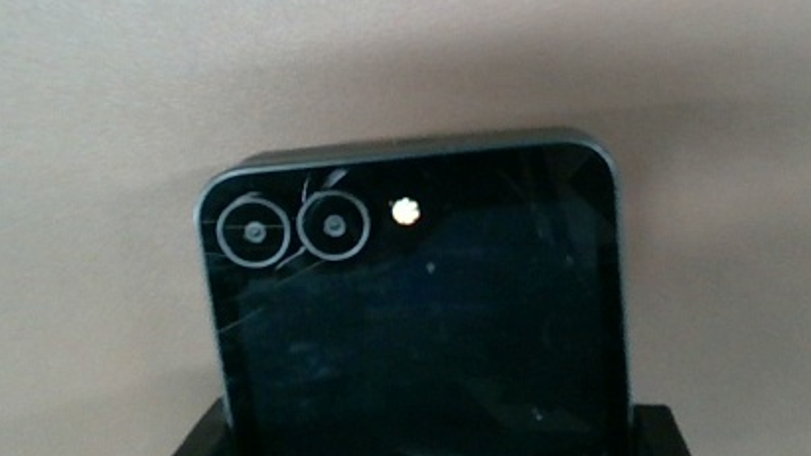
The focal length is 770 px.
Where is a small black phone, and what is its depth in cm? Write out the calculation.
Pixel: (419, 295)
Endpoints: (226, 381), (624, 338)
Span in the image = √((624 - 226)² + (381 - 338)²) = 400 px
True span ≈ 7.3 cm
Depth = focal length × true span / span in the image = 770 × 7.3 / 400 = 14.1 cm
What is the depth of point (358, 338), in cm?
13.8
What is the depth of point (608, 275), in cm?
14.0
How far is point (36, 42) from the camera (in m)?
0.158
